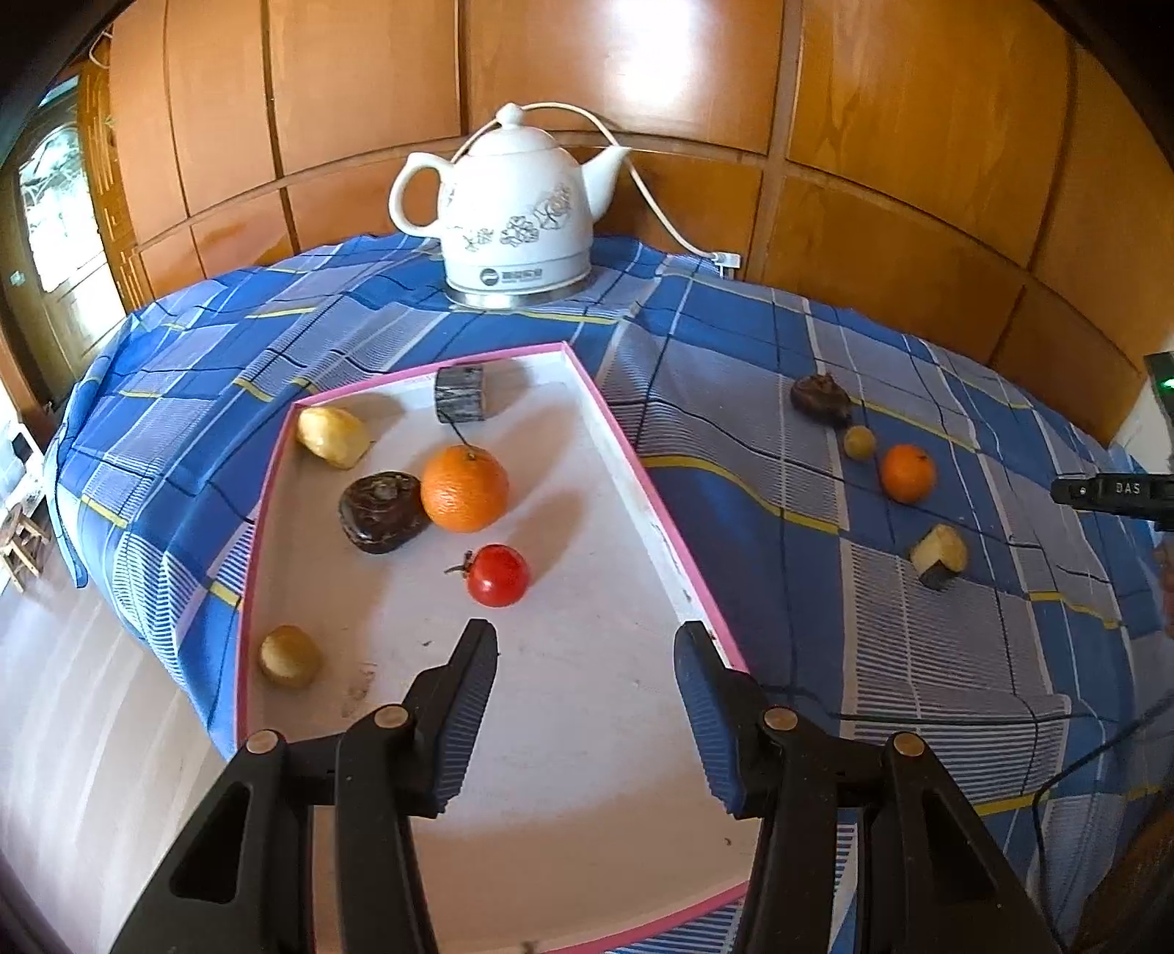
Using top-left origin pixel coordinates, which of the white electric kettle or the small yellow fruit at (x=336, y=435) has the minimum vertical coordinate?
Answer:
The white electric kettle
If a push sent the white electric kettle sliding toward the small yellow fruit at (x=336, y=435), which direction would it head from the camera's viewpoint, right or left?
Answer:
Left
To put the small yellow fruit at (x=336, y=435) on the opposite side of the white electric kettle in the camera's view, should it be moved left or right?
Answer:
Right
